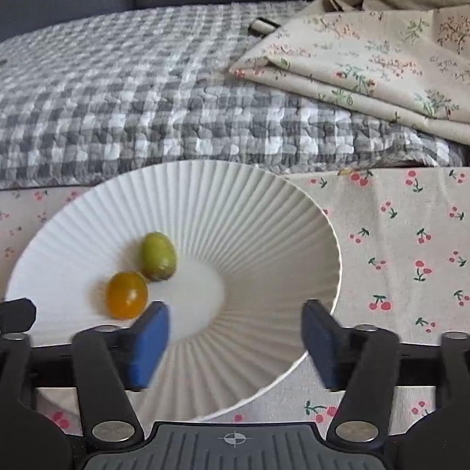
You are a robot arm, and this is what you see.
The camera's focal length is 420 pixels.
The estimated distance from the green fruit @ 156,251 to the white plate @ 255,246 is 6.7 centimetres.
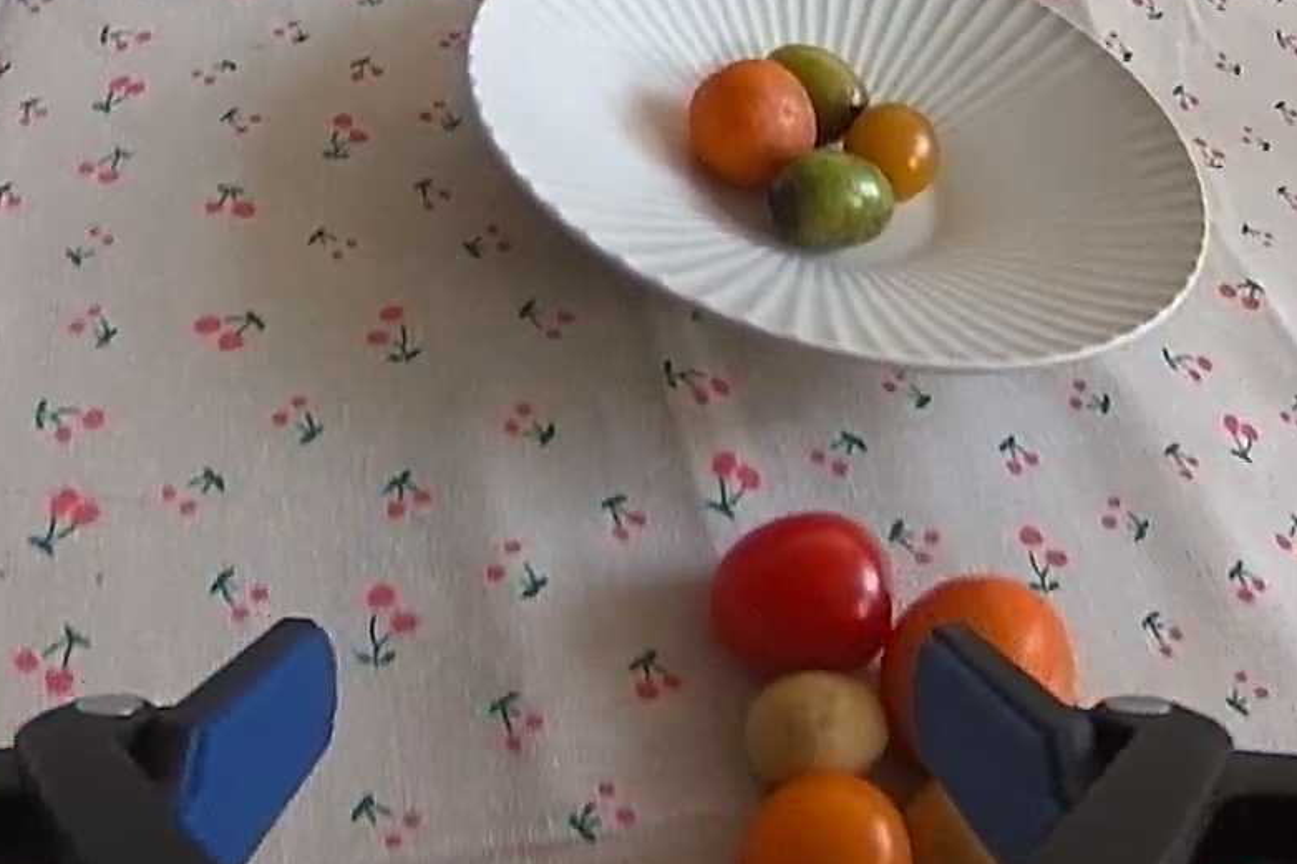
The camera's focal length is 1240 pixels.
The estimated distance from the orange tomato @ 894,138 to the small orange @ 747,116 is 4.5 centimetres.
